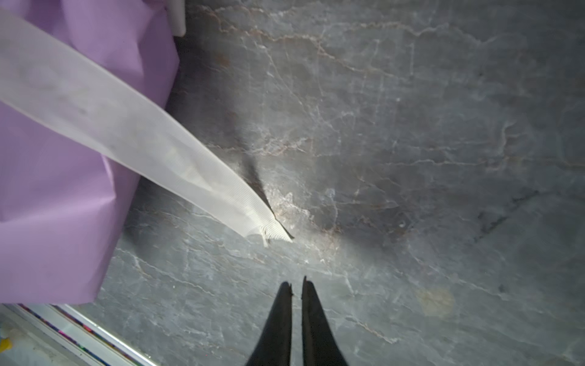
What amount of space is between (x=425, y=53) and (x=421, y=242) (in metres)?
0.092

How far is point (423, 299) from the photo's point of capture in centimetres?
12.3

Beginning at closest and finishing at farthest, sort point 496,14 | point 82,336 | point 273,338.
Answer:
1. point 273,338
2. point 496,14
3. point 82,336

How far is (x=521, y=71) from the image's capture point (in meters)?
0.091

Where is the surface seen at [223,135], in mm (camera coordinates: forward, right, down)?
(125, -44, -23)

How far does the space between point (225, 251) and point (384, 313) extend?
4.38 inches

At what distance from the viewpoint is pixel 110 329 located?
7.56 inches

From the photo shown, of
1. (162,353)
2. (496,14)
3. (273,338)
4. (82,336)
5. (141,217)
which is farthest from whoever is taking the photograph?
(82,336)

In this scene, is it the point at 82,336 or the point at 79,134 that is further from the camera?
the point at 82,336

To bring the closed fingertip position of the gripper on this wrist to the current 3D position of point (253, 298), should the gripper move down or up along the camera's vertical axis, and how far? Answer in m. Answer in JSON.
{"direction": "down", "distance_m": 0.032}

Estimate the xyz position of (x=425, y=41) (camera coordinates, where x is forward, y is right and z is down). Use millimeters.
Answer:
(95, 60, -58)

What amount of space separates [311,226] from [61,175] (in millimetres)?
115

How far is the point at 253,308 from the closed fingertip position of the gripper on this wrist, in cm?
7.5

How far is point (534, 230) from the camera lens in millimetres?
103

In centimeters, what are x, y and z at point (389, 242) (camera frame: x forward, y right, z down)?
(11.9, 5.4, 3.6)

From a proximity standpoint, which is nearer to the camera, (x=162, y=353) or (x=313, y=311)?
(x=313, y=311)

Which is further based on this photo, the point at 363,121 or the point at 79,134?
the point at 363,121

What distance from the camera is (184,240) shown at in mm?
149

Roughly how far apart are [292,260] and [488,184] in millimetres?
114

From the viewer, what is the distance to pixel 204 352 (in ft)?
0.561

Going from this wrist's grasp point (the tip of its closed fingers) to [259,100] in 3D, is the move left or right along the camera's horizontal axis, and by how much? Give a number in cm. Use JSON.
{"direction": "left", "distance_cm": 1.9}

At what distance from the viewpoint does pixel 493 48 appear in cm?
9.1

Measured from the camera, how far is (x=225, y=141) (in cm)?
12.6

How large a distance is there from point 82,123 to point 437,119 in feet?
0.502

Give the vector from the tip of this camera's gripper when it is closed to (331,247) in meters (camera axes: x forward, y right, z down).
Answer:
(0.033, 0.023, -0.009)

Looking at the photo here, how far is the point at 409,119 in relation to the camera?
10.3 centimetres

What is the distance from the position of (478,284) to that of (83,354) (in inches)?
13.84
